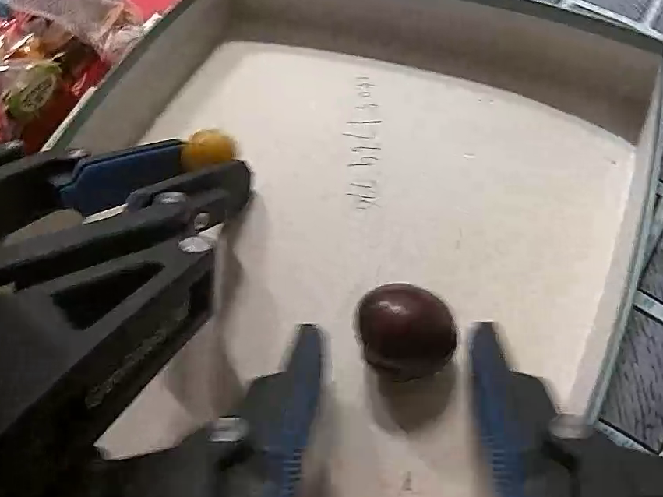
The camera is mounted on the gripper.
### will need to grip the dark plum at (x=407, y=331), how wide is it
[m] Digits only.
0.025

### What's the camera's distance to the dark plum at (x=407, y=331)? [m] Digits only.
0.115

